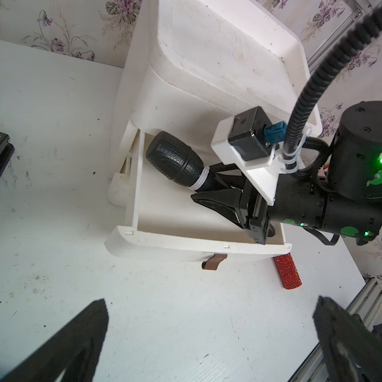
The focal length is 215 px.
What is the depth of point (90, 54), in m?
0.473
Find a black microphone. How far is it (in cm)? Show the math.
Pixel: (176, 161)
Opposite edges: (152, 140), (211, 190)
Size in pixels = √((211 − 152)² + (190 − 140)²) = 77 px
Actual size ≈ 9.0 cm
Depth = focal length × actual size / size in pixels = 215 × 9.0 / 77 = 25.1 cm
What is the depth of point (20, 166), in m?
0.314
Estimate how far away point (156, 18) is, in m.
0.203
